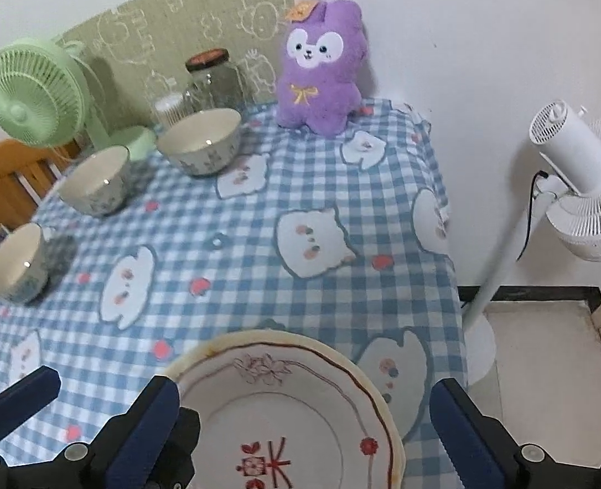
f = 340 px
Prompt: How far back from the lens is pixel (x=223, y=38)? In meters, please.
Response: 0.506

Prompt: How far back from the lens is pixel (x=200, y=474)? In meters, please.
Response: 0.202

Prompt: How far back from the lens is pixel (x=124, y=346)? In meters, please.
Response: 0.313

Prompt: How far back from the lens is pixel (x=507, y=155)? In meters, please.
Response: 0.619

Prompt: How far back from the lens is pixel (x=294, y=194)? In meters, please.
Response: 0.424

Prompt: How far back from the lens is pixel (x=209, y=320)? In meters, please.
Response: 0.320

